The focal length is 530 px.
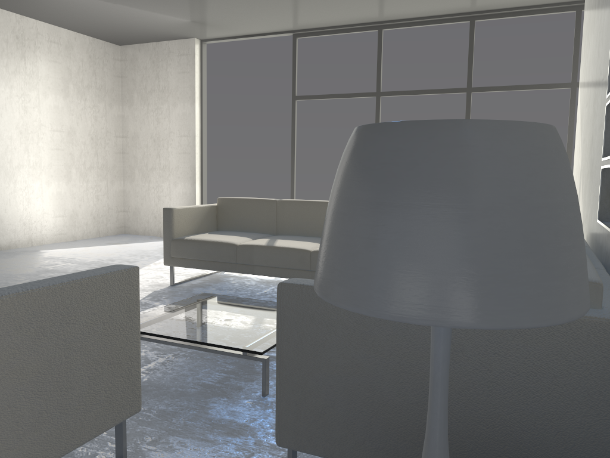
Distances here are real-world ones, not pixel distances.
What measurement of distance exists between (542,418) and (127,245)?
560 centimetres

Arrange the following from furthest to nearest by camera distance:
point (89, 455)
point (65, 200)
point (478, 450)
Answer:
point (65, 200)
point (89, 455)
point (478, 450)

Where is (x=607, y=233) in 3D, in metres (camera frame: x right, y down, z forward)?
(1.08, 0.02, 1.89)

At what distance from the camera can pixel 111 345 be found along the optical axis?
1.44 m

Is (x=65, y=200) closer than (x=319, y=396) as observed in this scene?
No

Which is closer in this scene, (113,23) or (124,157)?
(113,23)

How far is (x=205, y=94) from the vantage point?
264 inches

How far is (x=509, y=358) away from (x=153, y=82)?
6.53m

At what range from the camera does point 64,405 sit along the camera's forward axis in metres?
1.30

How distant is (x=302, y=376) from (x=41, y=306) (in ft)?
2.11

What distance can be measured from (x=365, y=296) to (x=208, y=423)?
1.44 meters

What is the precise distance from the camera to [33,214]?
5931mm

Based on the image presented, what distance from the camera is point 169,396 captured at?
6.70ft

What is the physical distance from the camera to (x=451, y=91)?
548 centimetres

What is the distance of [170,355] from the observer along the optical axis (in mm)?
2496

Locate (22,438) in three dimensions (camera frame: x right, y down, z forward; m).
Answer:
(-0.64, 0.48, 1.20)

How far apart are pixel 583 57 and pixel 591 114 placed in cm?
122

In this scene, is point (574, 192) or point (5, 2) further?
point (5, 2)

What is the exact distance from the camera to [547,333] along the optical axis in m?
1.09

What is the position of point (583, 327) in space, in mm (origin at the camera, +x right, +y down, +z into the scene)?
(561, 199, 1064)

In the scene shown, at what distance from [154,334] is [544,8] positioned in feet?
15.7

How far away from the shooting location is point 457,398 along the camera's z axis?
1.18m

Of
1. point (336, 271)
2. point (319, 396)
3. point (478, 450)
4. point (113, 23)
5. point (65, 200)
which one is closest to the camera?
point (336, 271)
